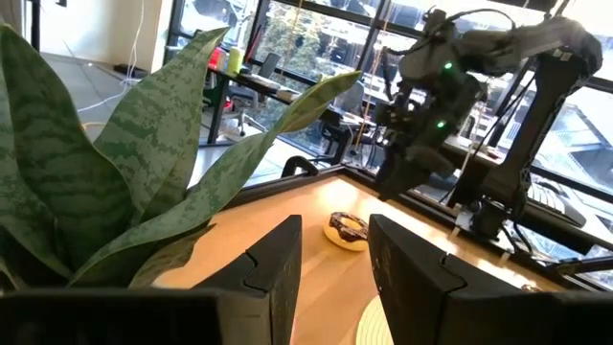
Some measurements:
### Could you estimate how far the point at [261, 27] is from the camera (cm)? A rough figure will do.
Around 437 cm.

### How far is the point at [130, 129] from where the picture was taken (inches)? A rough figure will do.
Estimated at 6 in.

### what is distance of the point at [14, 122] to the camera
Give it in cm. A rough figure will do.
Its depth is about 10 cm.

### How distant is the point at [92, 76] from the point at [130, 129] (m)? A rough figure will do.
Just about 5.07 m.

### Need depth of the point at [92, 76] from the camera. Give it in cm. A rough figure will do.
About 413 cm from the camera.

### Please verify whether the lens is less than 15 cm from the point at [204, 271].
nope

